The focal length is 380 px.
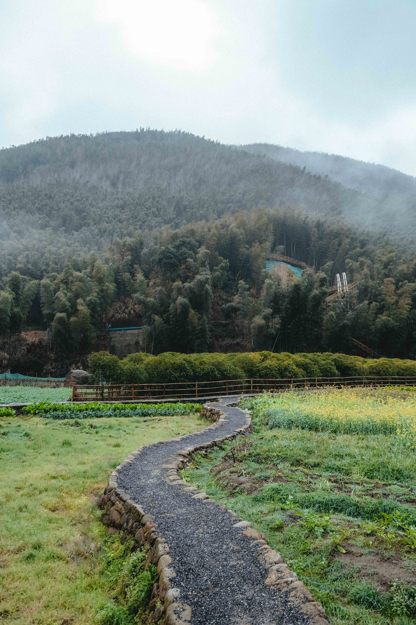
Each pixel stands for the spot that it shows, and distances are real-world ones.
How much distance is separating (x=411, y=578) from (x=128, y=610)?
2.40m

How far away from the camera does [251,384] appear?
65.0 ft

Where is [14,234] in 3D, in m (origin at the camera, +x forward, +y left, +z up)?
(62.06, 31.57, 12.67)

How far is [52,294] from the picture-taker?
39.5 metres

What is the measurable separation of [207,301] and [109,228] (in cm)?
4152

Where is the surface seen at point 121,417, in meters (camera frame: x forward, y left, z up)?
(13.39, 3.03, -3.68)

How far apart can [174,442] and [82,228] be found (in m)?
71.4

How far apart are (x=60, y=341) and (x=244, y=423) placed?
98.9 ft

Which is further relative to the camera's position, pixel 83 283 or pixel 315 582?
pixel 83 283

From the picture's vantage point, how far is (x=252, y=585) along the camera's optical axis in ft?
9.91

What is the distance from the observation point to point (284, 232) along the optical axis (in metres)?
64.9

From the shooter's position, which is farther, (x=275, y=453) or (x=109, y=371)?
(x=109, y=371)

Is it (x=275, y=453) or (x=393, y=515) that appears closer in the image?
(x=393, y=515)

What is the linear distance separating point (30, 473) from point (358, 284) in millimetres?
40417

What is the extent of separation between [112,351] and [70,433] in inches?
1241

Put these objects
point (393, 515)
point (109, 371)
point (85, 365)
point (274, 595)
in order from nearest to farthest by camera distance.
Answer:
point (274, 595) < point (393, 515) < point (109, 371) < point (85, 365)

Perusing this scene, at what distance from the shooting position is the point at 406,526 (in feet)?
12.8

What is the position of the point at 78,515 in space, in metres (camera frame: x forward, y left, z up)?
(5.18, 1.77, -2.76)

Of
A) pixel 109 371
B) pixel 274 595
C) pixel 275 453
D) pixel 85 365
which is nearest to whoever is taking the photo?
pixel 274 595

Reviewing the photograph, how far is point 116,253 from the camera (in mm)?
52875

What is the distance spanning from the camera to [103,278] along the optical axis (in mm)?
42500

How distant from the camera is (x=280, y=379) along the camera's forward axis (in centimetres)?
2103

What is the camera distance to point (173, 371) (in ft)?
58.7
